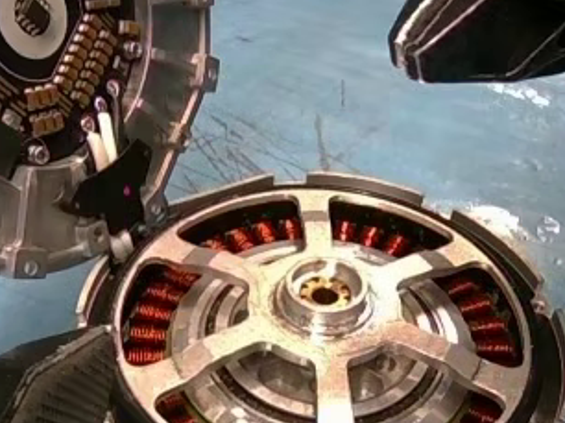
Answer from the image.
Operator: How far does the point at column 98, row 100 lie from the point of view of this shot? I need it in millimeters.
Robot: 142 millimeters from the camera.
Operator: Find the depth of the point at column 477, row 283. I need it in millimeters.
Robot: Looks like 150 millimeters.
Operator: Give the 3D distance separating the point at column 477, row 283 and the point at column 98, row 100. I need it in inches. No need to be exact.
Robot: It comes to 3 inches.
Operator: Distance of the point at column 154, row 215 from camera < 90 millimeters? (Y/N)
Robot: N
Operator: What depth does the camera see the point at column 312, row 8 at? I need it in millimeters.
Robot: Roughly 319 millimeters.
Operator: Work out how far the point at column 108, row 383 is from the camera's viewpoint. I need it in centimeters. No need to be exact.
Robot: Maybe 10 centimeters.
